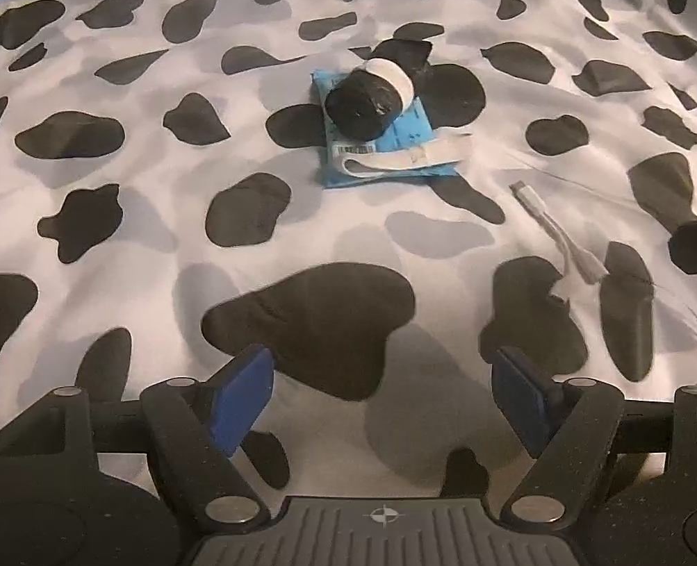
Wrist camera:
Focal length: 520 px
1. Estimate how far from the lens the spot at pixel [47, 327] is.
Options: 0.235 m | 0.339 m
0.235 m
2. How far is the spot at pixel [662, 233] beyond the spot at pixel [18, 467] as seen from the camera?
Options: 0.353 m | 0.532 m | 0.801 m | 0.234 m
0.234 m
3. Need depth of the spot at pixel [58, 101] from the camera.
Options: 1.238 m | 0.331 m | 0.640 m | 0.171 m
0.331 m
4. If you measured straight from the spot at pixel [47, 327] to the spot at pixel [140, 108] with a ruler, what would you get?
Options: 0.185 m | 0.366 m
0.185 m
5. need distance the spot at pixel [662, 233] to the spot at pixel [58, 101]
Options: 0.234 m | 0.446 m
0.446 m
